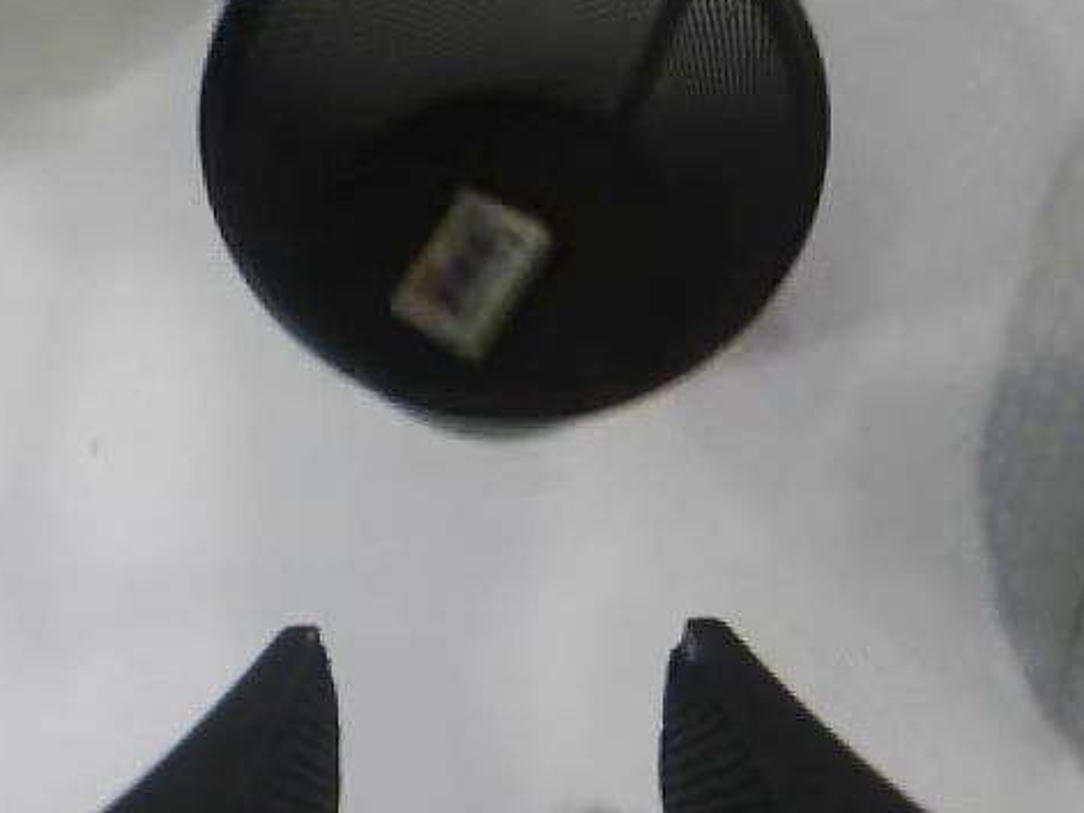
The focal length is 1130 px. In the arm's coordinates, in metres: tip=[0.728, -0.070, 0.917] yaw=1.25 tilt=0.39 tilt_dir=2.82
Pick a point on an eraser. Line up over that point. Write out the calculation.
Eraser: at (472, 266)
Going straight down, the gripper lands at: (483, 516)
Error right in the picture ≈ -0.002 m
Error up in the picture ≈ 0.054 m
Picture right, in the arm's axes = (cos(yaw), sin(yaw)) = (cos(1.25), sin(1.25)) = (0.315, 0.949)
Picture up, in the arm's axes = (-sin(yaw), cos(yaw)) = (-0.949, 0.315)
Move = error right × picture right + error up × picture up = -0.002 × (0.315, 0.949) + 0.054 × (-0.949, 0.315) = (-0.052, 0.015) m
Goal = tip + move = (0.728, -0.070) + (-0.052, 0.015) = (0.676, -0.055) m
Length of the move = √((-0.052)² + 0.015²) = 0.054 m
Lined up already (within 0.02 m)? 0.054 ≥ 0.02, so no
